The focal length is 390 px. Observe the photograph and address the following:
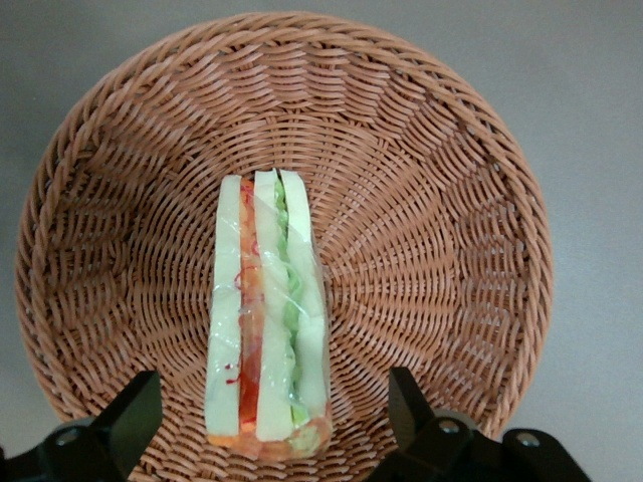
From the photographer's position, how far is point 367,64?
7.84 inches

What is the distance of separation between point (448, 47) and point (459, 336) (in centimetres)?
18.5

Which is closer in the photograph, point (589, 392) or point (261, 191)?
point (261, 191)

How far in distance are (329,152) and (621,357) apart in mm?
257

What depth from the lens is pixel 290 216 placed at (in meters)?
0.20

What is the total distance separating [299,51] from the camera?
0.659 ft

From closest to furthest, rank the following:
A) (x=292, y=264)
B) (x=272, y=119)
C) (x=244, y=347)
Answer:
(x=244, y=347)
(x=292, y=264)
(x=272, y=119)

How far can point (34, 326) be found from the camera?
210 millimetres

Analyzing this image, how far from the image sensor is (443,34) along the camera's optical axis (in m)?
0.24

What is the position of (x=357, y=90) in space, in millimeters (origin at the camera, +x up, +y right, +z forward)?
(87, 18, 218)

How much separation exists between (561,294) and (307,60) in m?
0.23

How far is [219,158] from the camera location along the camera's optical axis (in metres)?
0.24

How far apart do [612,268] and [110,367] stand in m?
0.34

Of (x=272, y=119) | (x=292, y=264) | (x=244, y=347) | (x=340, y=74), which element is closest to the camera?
(x=244, y=347)

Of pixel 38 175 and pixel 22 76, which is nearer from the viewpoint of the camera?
pixel 38 175

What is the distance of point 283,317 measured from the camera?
16.5 centimetres

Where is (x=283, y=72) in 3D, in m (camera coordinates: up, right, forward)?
(0.095, -0.022, 0.212)

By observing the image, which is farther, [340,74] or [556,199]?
[556,199]

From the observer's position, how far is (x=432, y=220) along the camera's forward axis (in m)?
0.25

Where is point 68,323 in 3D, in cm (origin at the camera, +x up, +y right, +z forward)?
(-4.5, -14.7, 22.3)

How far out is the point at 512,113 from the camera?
0.25 meters

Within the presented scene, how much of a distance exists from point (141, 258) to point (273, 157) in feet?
0.35

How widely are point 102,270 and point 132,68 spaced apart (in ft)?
0.40
